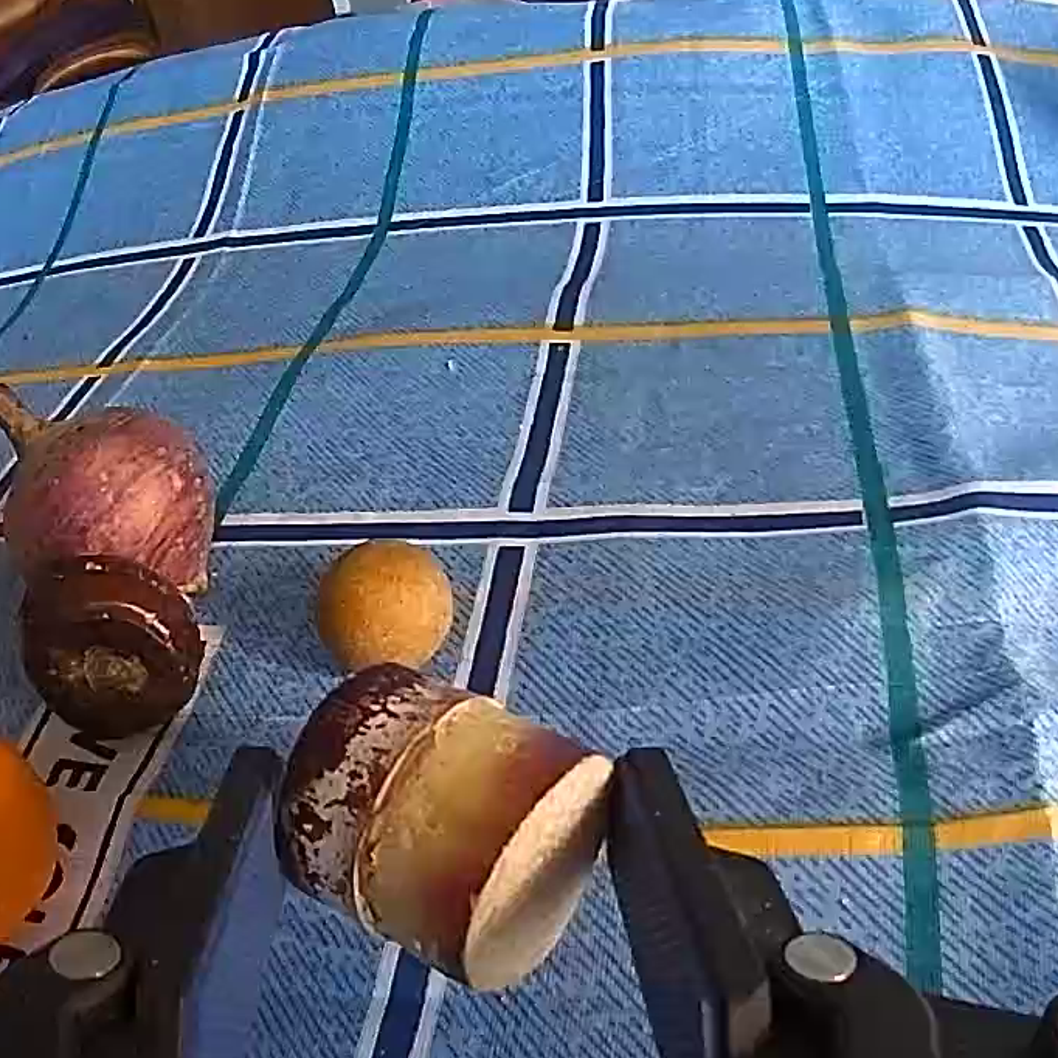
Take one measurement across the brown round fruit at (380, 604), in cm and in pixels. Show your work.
Real size ≈ 2.6 cm
Opposite edges: (315, 608), (453, 601)
Size in pixels = √((453 - 315)² + (608 - 601)²) = 138 px
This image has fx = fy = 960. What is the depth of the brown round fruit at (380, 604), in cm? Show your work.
Depth = focal length · real size / size in pixels = 960 · 2.6 / 138 = 18.1 cm
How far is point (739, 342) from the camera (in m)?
0.246
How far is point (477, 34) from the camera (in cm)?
35.8
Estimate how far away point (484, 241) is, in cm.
31.7
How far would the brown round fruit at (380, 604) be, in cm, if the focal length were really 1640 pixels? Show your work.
Depth = focal length · real size / size in pixels = 1640 · 2.6 / 138 = 30.9 cm
